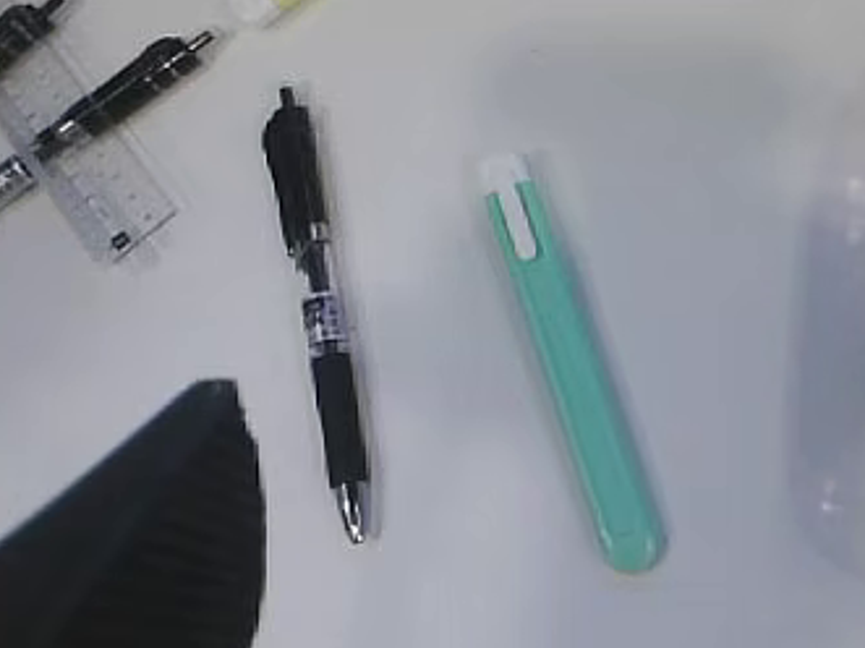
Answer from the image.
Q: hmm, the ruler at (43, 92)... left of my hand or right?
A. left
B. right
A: A
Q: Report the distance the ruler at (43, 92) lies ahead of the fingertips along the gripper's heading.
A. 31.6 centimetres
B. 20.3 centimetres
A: A
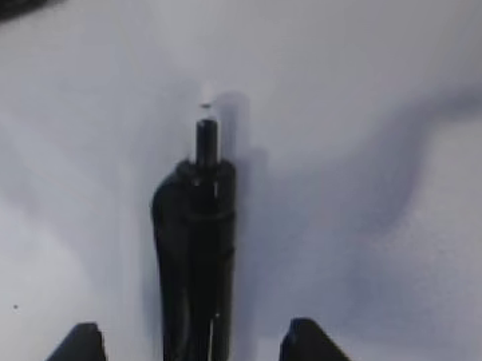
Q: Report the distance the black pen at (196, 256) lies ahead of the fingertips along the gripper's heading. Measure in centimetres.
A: 1.0 centimetres
